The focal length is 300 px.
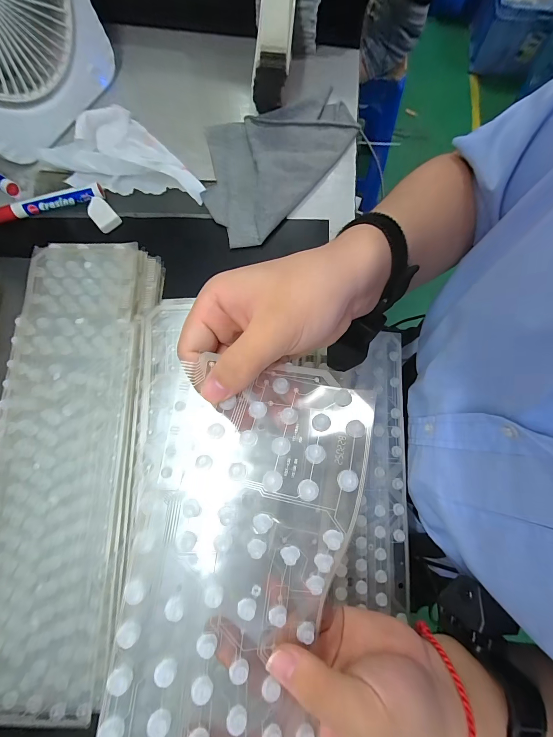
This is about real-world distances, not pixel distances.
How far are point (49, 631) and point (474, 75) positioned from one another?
2771 mm

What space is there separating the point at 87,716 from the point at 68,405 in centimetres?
24.9

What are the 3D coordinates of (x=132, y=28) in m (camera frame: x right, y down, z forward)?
(-0.198, -0.464, 0.445)

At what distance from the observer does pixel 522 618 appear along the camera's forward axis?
0.184m

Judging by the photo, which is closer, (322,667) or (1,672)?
(322,667)

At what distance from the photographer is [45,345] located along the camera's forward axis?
0.293 m

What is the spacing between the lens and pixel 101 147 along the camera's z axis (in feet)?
1.235

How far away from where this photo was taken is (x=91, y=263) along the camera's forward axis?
0.313 meters

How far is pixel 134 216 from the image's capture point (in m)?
0.369

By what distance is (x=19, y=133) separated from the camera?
35.8 cm

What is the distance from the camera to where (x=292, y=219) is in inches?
14.27

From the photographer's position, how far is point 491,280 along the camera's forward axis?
0.239 m

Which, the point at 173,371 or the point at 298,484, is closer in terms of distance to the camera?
the point at 298,484

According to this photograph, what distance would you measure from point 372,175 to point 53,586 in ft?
5.155

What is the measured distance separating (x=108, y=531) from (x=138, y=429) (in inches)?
3.50

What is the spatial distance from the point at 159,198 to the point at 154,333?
18.3cm

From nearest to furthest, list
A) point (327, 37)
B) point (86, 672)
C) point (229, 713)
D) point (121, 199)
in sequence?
point (229, 713) < point (86, 672) < point (121, 199) < point (327, 37)

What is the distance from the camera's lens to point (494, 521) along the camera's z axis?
0.659ft

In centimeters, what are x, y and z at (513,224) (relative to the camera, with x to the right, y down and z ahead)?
(17.9, -10.7, 23.2)

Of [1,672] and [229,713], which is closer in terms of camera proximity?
[229,713]

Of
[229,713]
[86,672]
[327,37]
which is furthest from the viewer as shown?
[327,37]

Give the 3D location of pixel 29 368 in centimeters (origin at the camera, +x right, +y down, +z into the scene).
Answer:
(-23.4, 0.2, 28.7)

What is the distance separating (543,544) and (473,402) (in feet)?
0.315
